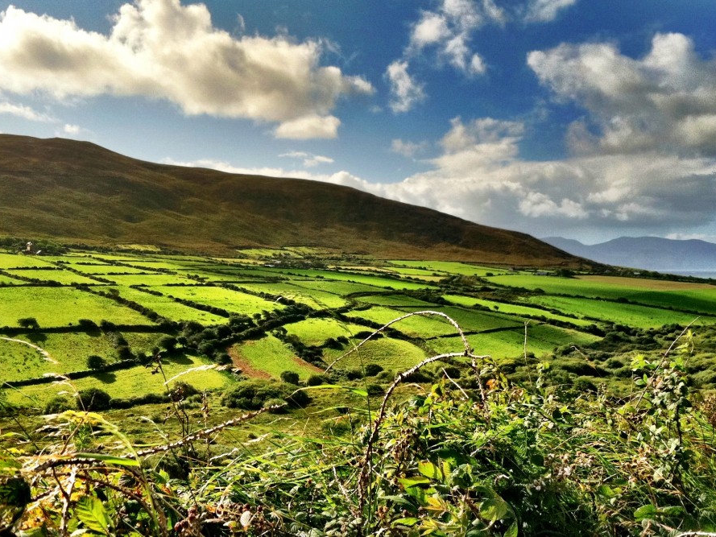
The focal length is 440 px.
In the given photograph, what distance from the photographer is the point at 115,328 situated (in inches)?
1880

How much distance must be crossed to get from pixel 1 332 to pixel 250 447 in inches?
2059

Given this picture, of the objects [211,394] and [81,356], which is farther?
[81,356]

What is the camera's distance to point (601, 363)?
31.1m

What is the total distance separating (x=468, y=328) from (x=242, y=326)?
28098 millimetres

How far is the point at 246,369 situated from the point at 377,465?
41759 mm

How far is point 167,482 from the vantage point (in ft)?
7.40

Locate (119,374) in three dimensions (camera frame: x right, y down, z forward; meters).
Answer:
(-21.12, 9.45, 38.43)

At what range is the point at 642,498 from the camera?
2723 millimetres

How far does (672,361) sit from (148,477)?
4.85 m

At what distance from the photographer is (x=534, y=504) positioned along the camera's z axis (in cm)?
224

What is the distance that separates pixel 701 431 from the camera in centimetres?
386

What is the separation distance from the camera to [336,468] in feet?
9.60

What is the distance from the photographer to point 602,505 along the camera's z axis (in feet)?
8.08

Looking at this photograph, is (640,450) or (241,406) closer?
(640,450)

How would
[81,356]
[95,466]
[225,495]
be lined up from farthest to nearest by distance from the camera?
1. [81,356]
2. [225,495]
3. [95,466]

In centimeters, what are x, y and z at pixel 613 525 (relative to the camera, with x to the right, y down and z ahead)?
(132, 133, 235)

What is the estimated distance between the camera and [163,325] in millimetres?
50292

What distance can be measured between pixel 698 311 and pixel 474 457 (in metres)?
88.4

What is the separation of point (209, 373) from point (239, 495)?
43257 mm

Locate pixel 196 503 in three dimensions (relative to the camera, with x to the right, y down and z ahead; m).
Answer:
(-0.79, 1.16, 2.15)

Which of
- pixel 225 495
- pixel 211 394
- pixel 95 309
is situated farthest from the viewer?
pixel 95 309

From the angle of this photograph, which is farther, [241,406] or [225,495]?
[241,406]
